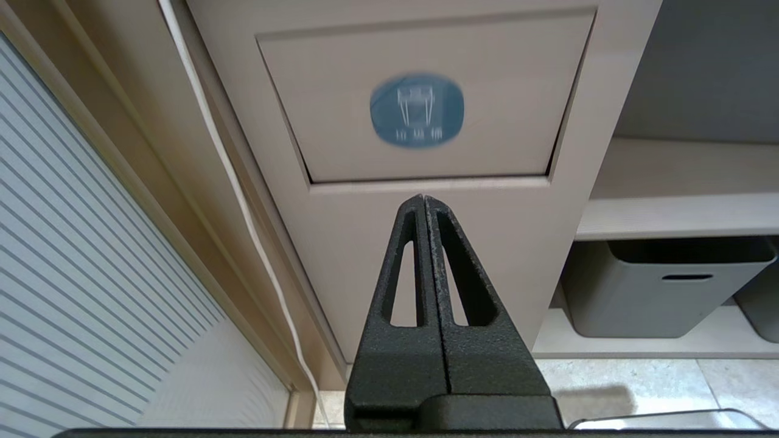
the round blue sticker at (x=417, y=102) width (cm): 10.1
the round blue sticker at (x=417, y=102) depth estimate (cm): 42.1
